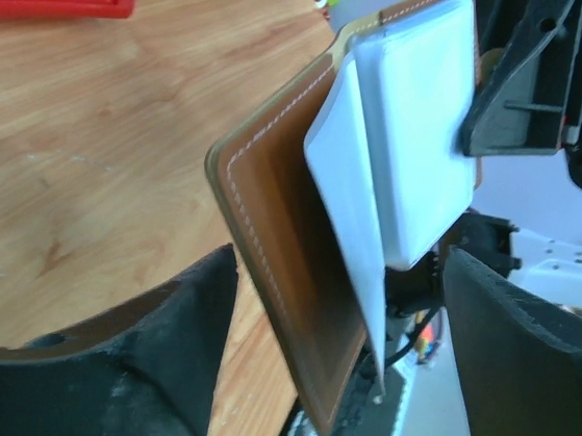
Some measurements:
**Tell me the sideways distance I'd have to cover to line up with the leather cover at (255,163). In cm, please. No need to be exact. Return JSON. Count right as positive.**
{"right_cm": -2}

